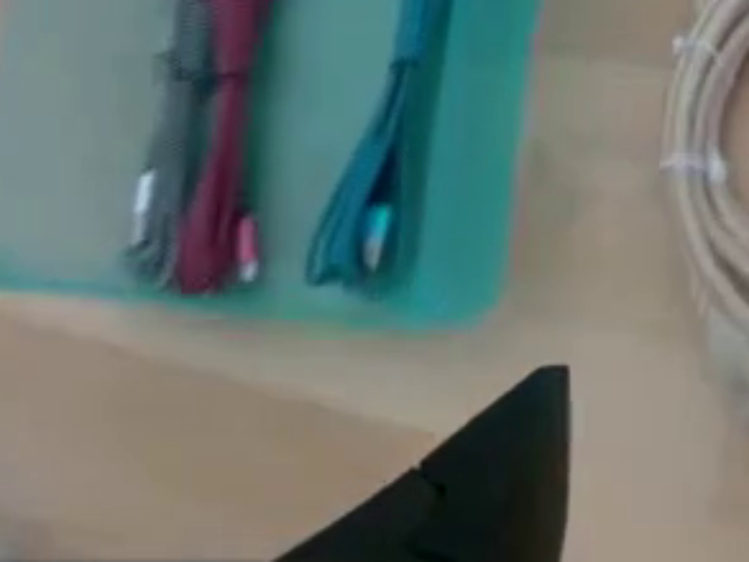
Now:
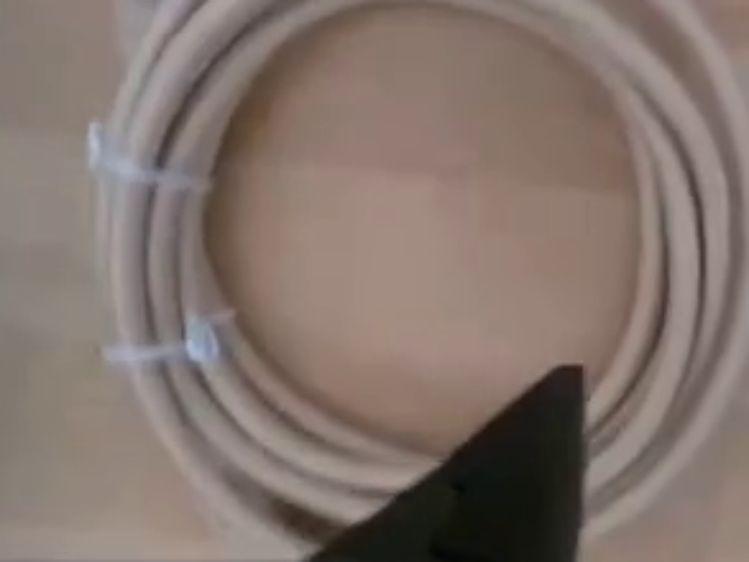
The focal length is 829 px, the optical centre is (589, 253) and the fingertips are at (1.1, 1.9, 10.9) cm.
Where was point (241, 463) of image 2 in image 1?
[726, 251]
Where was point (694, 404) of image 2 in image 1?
out of view
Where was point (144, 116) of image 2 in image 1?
[715, 21]
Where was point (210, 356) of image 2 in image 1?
[719, 181]
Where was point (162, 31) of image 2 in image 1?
out of view
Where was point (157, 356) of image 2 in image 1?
[692, 166]
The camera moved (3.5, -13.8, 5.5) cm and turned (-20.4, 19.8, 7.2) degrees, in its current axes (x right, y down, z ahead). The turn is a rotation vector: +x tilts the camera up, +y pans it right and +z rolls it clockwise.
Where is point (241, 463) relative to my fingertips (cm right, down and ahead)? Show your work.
Match in image 1: (726, 251)
Lens distortion: small
Corrected for the turn = (726, 251) rotated by (20.4, -19.8, -7.2) degrees = (412, -60)
Shift in y = -60 - 463 = -523 px
Pixels from centre = -60 - 253 = -313 px
Depth = (focal length × move down - pixels from centre × move ahead) / shift = (829 × (-13.8) - (-313) × 5.5) / (-523) = (-11440.2 - (-1721.5)) / (-523) = -9718.7 / (-523) = 18.6 cm
Right of the camera = (x - centre x) × depth / focal length = (241 - 589) × 18.6 / 829 = -7.8 cm
Down from the camera = (y - centre y) × depth / focal length = (463 - 253) × 18.6 / 829 = 4.7 cm
From the fingertips = (right, down, depth) - fingertips = (-7.8, 4.7, 18.6) - (1.1, 1.9, 10.9) = (-8.9, 2.8, 7.7) cm
Between the fingers? no
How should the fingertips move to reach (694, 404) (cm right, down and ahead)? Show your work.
Match in image 1: out of view, so can't triangulate
Depth ≈ 19.3 cm
Right of the camera = (x - centre x) × depth / focal length = (694 - 589) × 19.3 / 829 = 2.4 cm
Down from the camera = (y - centre y) × depth / focal length = (404 - 253) × 19.3 / 829 = 3.5 cm
From the fingertips = (right, down, depth) - fingertips = (2.4, 3.5, 19.3) - (1.1, 1.9, 10.9) = (1.3, 1.6, 8.4) cm
Between the fingers? no
